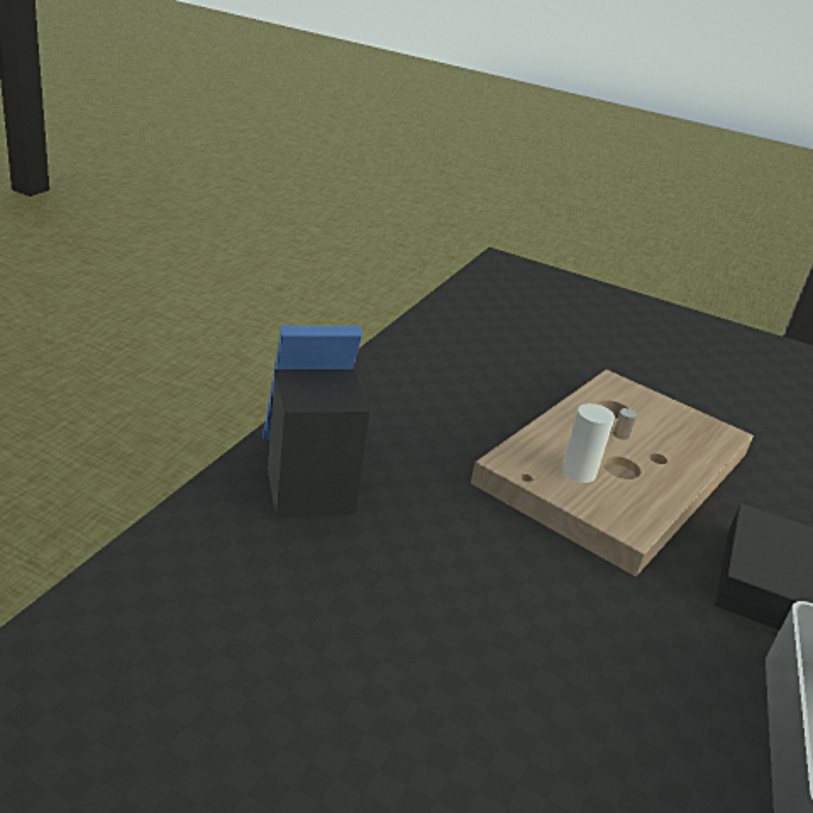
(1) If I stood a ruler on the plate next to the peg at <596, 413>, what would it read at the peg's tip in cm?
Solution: about 5 cm
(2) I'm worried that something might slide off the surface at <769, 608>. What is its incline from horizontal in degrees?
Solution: about 90°
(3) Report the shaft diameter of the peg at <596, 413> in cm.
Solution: about 2 cm
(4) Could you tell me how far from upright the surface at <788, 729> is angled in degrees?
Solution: about 0°
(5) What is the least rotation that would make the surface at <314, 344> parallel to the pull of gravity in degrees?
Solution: about 23°
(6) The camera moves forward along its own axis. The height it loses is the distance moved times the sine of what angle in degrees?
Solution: about 32°
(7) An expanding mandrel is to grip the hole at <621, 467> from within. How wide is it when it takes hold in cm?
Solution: about 3 cm
